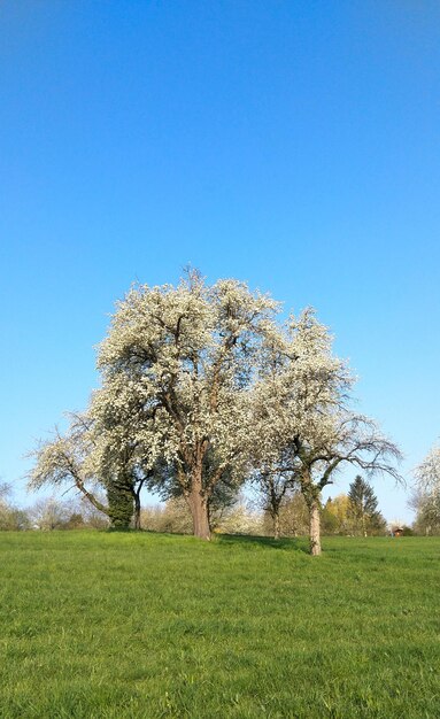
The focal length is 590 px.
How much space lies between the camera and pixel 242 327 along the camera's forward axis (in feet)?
139

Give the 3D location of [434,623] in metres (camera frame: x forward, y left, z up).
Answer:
(12.19, -4.41, -5.41)

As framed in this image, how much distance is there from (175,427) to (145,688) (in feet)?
109

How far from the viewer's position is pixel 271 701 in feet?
22.5

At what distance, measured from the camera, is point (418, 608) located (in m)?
14.4

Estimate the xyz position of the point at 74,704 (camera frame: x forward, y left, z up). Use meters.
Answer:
(6.68, 1.64, -3.88)

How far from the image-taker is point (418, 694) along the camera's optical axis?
23.1 feet

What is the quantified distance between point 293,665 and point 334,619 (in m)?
4.32

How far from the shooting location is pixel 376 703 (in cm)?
659

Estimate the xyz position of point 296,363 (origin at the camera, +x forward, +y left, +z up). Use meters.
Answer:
(33.38, -4.32, -0.23)

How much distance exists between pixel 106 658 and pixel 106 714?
106 inches

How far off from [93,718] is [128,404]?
109 ft

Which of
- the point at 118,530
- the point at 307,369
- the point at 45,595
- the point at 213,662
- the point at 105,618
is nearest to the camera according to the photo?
the point at 213,662

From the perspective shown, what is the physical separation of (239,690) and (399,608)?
27.3 ft

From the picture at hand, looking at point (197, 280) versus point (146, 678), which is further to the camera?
point (197, 280)

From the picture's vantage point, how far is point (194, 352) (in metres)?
42.5

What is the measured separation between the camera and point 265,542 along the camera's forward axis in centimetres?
4031

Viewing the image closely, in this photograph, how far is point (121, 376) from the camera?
40.1 meters

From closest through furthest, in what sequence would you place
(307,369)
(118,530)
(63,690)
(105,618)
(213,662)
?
(63,690), (213,662), (105,618), (307,369), (118,530)

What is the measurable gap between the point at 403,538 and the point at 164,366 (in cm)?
5054

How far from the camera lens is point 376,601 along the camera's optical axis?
15531 mm

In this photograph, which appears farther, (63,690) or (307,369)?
(307,369)
